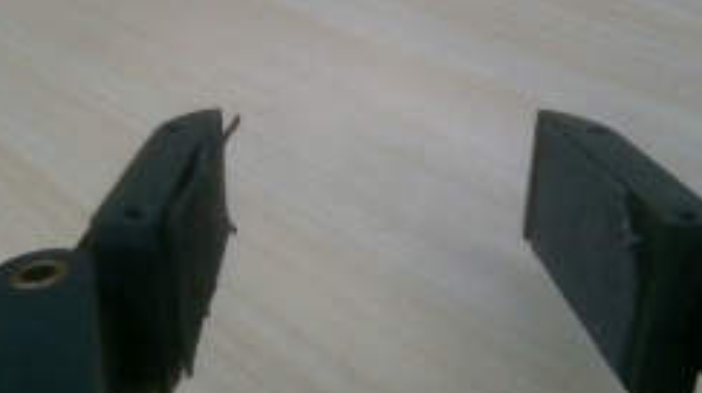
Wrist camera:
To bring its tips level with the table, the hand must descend 4.6 centimetres.
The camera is 14.7 centimetres above the table.
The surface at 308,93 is 0.0 centimetres above the table.
